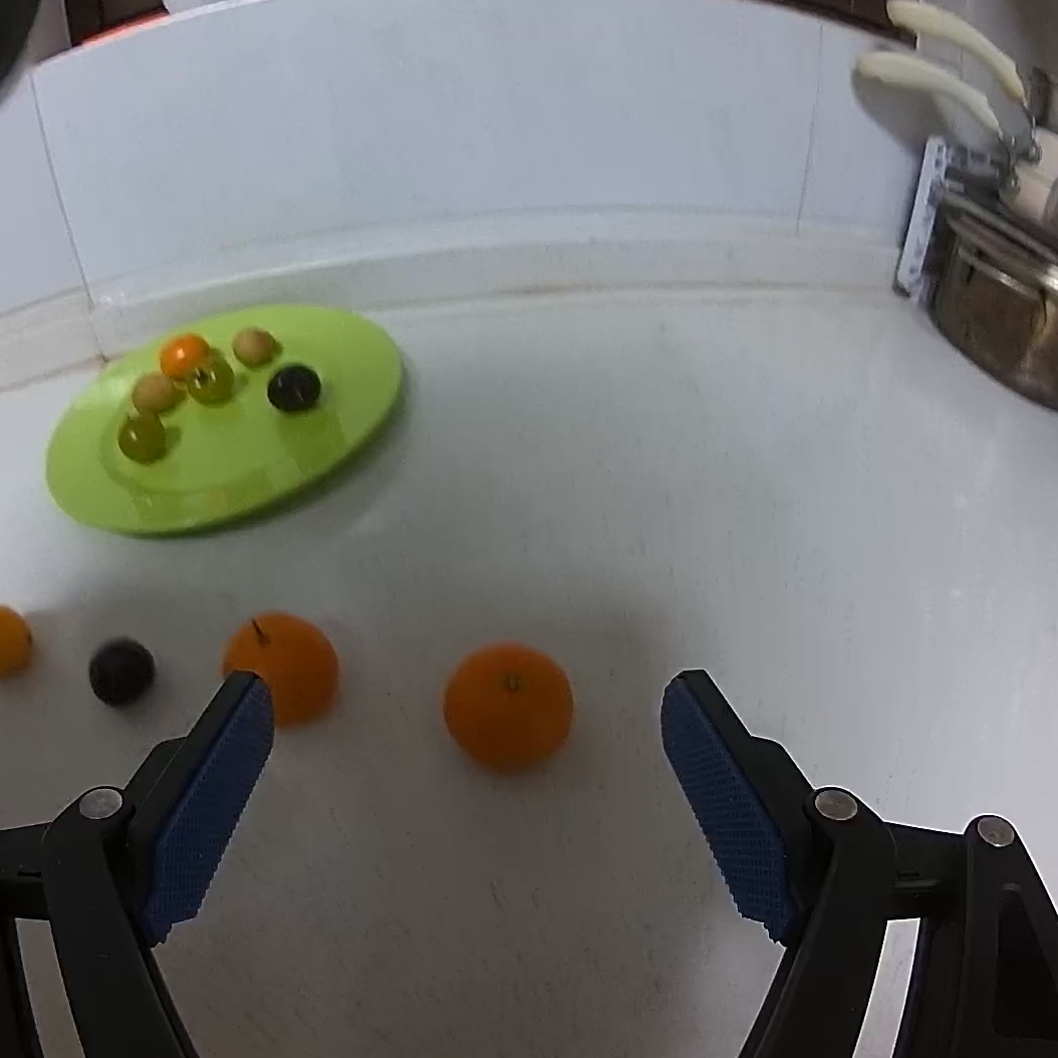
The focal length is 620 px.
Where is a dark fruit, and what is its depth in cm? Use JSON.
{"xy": [120, 669], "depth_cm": 20.0}
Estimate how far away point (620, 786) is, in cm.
18.5
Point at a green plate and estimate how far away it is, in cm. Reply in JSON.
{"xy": [349, 418], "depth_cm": 31.5}
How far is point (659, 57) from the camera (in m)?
0.339
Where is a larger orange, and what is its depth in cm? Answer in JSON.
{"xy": [508, 706], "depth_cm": 17.6}
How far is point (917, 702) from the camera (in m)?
0.191
